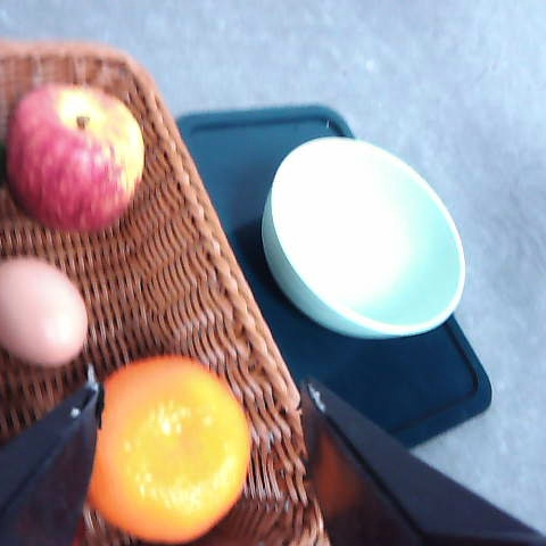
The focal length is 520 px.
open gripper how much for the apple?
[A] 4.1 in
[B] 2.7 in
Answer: [B] 2.7 in
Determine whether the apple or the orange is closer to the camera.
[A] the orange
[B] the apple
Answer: [A] the orange
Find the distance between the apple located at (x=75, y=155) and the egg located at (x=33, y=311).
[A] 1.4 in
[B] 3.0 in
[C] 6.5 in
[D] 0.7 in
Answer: [B] 3.0 in
